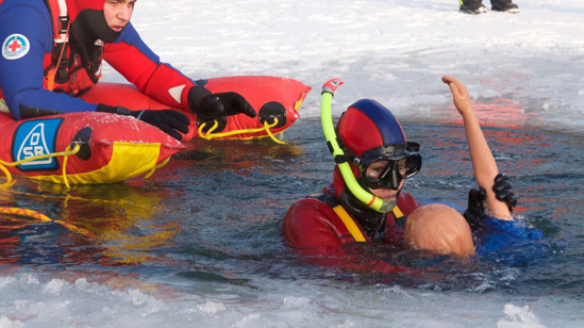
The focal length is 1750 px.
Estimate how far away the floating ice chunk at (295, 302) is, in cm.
584.8
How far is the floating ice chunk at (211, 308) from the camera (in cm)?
568.7
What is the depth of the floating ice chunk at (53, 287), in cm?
605.5
